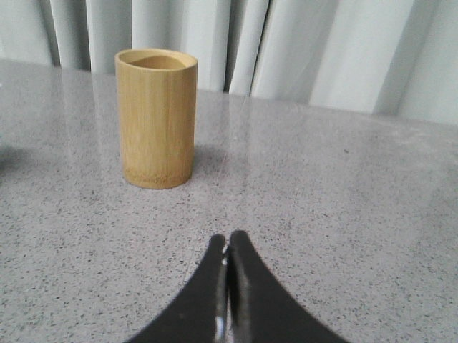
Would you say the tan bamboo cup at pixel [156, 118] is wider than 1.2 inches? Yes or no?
Yes.
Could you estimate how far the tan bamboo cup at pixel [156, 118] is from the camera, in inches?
13.2
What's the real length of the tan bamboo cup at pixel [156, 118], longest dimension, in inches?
5.9
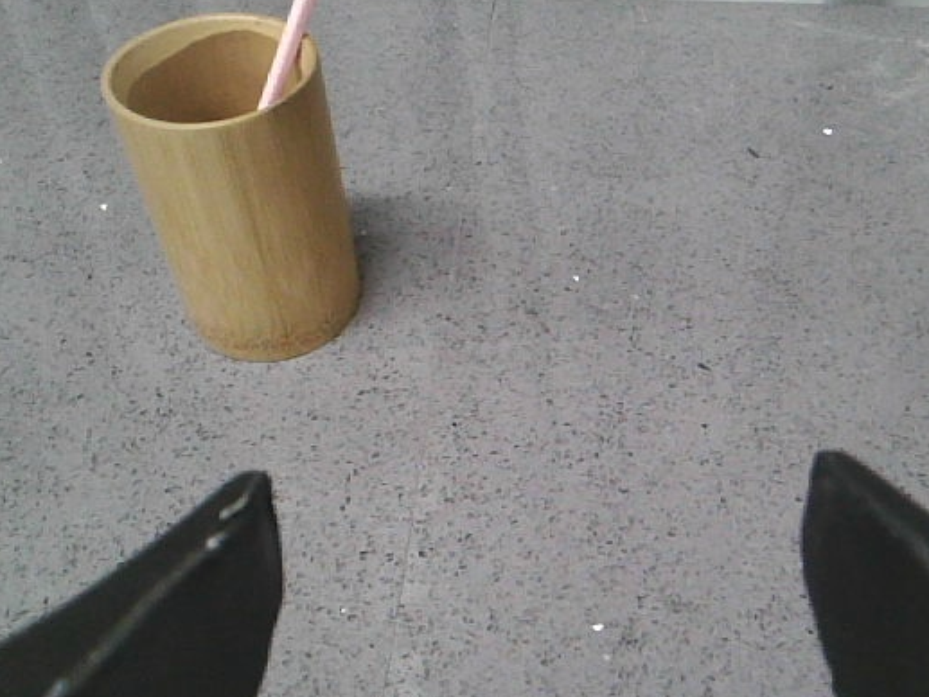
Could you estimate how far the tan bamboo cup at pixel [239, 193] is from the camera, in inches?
13.0
